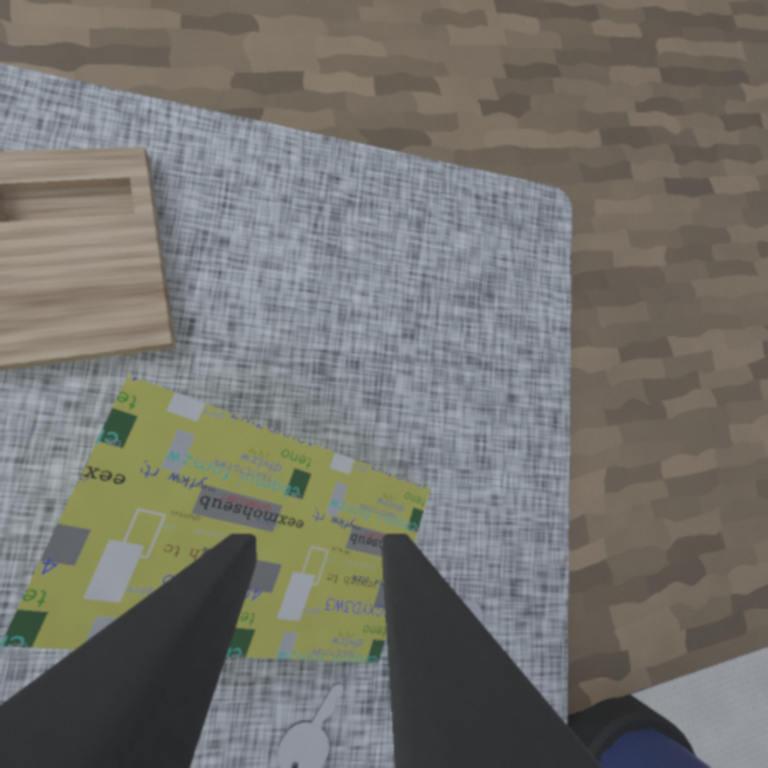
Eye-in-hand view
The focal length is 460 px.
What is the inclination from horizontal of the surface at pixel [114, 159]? 0°
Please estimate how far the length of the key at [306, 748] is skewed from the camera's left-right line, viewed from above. 66°
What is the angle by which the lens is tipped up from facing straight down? 15°
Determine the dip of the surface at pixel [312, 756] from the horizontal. 0°
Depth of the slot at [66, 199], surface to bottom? 1 cm
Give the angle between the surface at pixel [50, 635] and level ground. 27°
